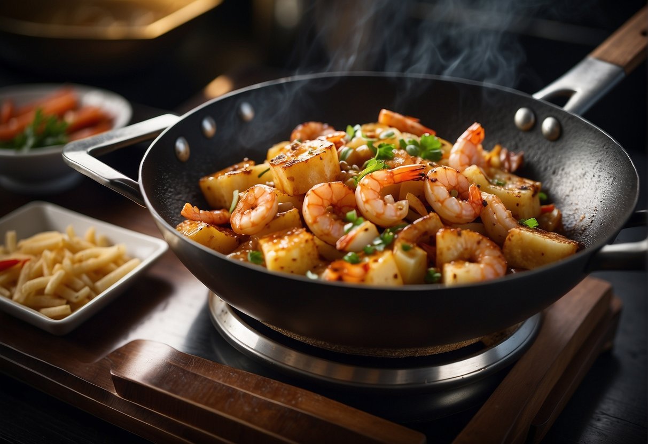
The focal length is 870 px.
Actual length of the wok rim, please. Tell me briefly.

Estimated 261 mm.

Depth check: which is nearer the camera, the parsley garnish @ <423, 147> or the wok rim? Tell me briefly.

Should be the wok rim.

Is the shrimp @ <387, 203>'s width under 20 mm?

nope

